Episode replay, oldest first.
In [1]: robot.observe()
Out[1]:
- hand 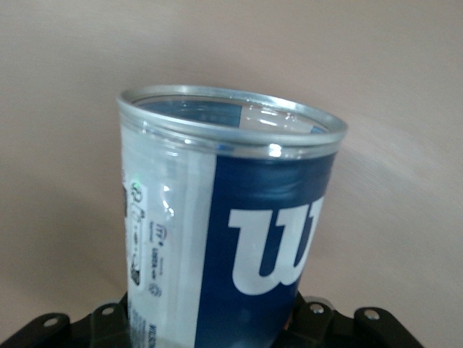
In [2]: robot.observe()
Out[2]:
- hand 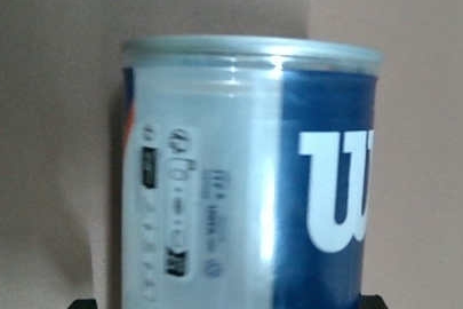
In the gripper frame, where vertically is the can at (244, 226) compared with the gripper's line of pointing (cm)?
4.4 centimeters up

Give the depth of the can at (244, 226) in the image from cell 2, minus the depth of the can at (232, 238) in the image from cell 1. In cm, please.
2.6 centimeters

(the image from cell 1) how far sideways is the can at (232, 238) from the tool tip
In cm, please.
1.0 centimeters right

